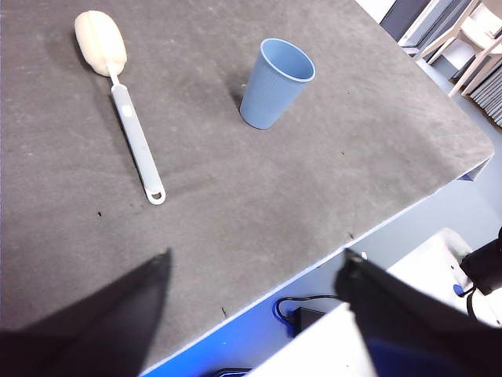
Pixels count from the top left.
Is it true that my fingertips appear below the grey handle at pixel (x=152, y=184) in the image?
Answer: Yes.
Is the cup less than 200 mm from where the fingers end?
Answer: No.
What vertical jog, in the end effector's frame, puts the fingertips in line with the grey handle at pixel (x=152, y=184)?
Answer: Down by 60 mm.
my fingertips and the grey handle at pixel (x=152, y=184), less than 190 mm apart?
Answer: No.
